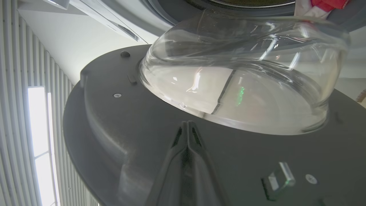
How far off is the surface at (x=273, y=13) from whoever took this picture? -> 26 cm
